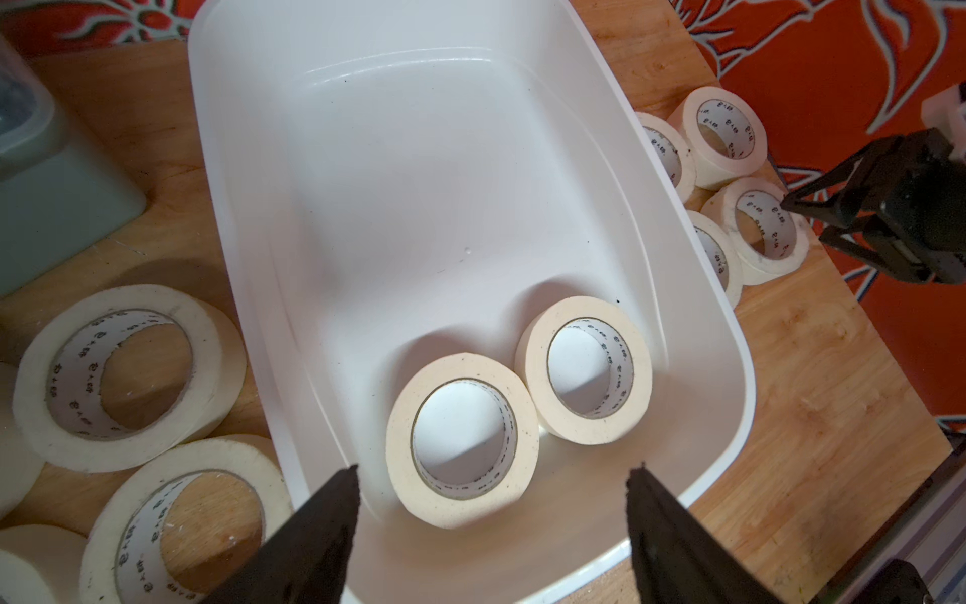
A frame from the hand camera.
If the wrist camera were remounted upside down, on which side of the gripper would the roll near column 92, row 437 show up in its photos, right or left?
(A) right (B) left
Answer: A
To tow the roll toward the nearer side edge of the picture, do you pull it left?
(A) yes (B) no
Answer: A
